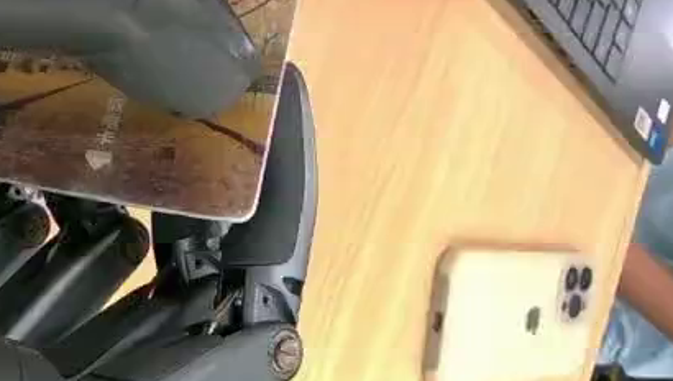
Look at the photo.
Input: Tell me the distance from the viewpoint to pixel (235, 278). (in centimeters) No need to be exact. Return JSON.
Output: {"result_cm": 13}
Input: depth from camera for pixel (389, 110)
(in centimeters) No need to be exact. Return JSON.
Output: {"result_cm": 34}
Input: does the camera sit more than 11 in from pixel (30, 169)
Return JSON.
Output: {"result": false}
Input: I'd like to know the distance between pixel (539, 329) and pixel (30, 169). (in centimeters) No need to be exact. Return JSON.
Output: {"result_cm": 38}
